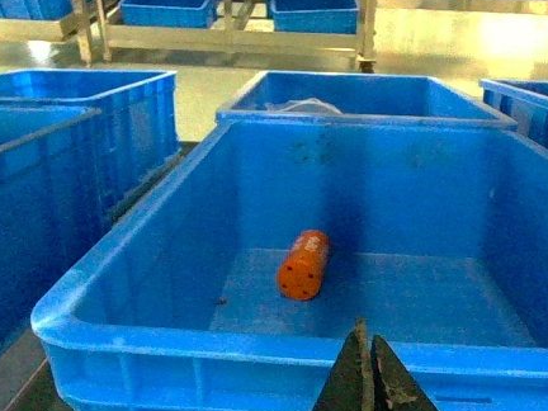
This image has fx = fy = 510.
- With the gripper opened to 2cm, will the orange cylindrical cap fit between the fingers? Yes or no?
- No.
